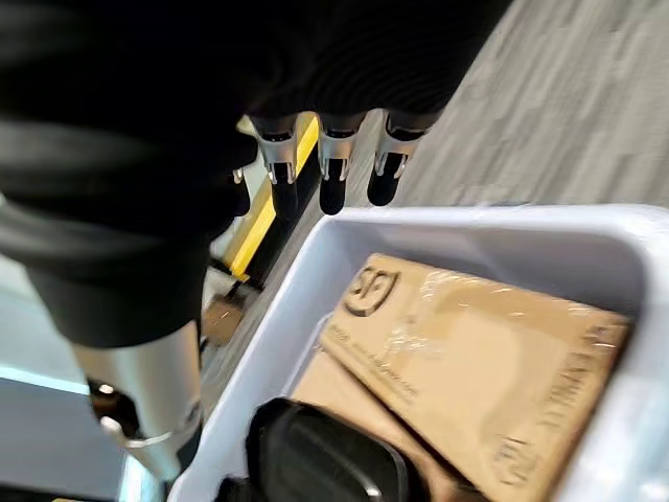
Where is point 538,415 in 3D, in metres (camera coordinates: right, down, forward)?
(0.115, 0.078, 0.173)

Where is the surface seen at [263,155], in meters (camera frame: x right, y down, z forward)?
(-0.025, -0.050, 0.149)

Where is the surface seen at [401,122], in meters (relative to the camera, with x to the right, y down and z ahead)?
(0.028, -0.049, 0.113)

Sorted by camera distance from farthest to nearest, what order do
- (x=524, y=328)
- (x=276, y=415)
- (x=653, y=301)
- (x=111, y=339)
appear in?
(x=276, y=415)
(x=524, y=328)
(x=653, y=301)
(x=111, y=339)

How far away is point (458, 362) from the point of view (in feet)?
0.73

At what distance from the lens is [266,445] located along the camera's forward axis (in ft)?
1.20

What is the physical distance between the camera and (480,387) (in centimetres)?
20.3

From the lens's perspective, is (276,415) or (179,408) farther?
(276,415)

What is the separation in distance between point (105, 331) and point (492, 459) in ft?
0.67

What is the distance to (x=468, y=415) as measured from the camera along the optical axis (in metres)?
0.20

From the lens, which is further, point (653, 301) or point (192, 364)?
point (653, 301)

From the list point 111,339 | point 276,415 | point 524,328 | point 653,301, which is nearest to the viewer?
point 111,339

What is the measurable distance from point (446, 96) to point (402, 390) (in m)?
0.22

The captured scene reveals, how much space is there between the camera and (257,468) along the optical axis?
0.36 m

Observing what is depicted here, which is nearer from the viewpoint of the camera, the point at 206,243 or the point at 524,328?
the point at 206,243

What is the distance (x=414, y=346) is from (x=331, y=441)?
0.12 m

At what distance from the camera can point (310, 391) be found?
0.35m

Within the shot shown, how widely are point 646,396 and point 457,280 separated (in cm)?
13.4

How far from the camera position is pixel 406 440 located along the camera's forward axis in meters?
0.24

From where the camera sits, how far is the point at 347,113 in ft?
0.27

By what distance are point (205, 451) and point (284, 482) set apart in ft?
0.51

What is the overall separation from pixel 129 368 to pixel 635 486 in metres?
0.19

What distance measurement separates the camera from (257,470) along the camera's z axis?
36.0cm
